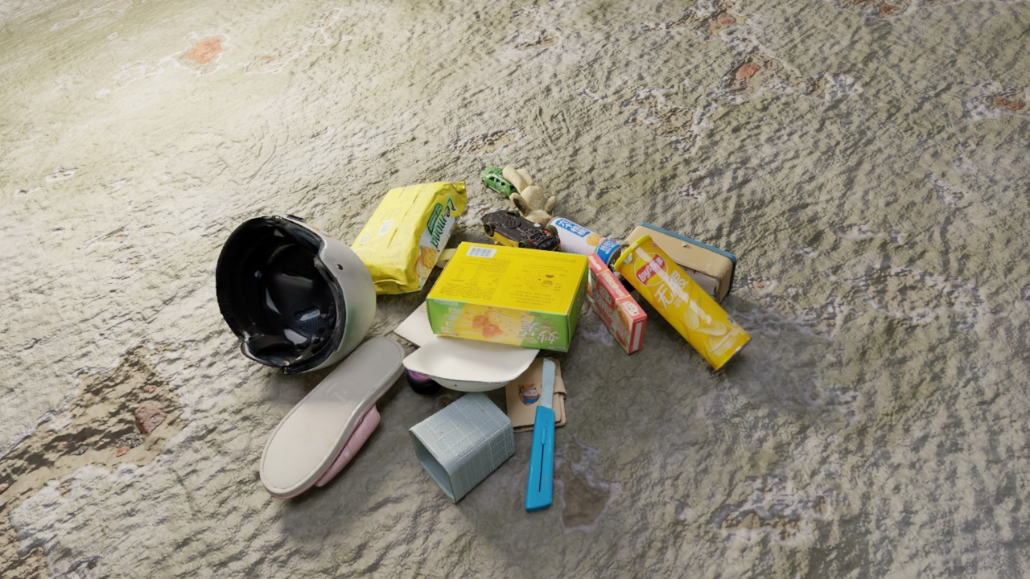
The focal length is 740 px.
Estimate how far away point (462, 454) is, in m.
0.930
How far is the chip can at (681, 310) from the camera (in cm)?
106.2
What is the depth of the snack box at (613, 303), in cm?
111.6
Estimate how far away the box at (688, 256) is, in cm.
114.0
